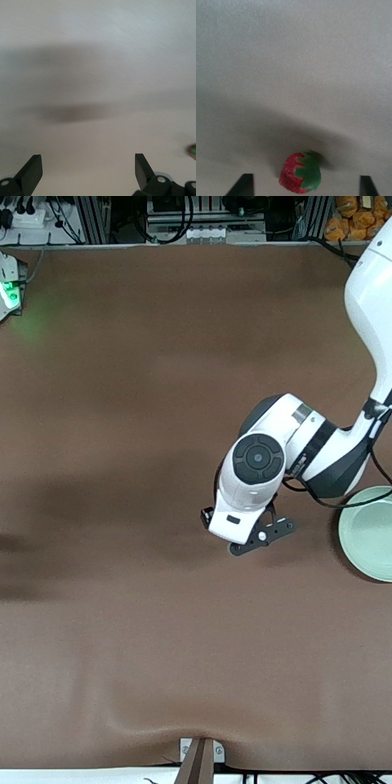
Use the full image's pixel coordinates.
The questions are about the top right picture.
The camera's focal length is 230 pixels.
Input: whats closer to the camera the strawberry seen at (301, 172) or the surface at (364, 189)
Options: the strawberry seen at (301, 172) | the surface at (364, 189)
Output: the surface at (364, 189)
Input: How far is the surface at (234, 177) from me, looking through this camera?
Options: 19.4 centimetres | 12.0 centimetres | 31.5 centimetres | 7.4 centimetres
Output: 19.4 centimetres
Input: Checking: how far is the surface at (325, 187) from my camera right now?
Options: 4.2 centimetres | 8.9 centimetres | 18.7 centimetres | 2.0 centimetres
Output: 18.7 centimetres
Input: Please tell me the depth of the surface at (298, 28) as seen from the camera.
Options: 16.3 centimetres | 4.7 centimetres | 2.6 centimetres | 8.8 centimetres
Output: 16.3 centimetres
Input: I'd like to know the distance between the strawberry seen at (301, 172) and the surface at (364, 189).
Options: 2.5 centimetres | 9.9 centimetres | 5.0 centimetres
Output: 5.0 centimetres
Input: What's the depth of the surface at (346, 117) in this frame?
Options: 71.0 centimetres | 144.1 centimetres | 34.9 centimetres | 17.2 centimetres
Output: 17.2 centimetres
Input: Calculate the distance from the surface at (323, 45) to the surface at (346, 117).
Options: 9.9 centimetres | 5.7 centimetres | 1.9 centimetres | 3.3 centimetres
Output: 5.7 centimetres
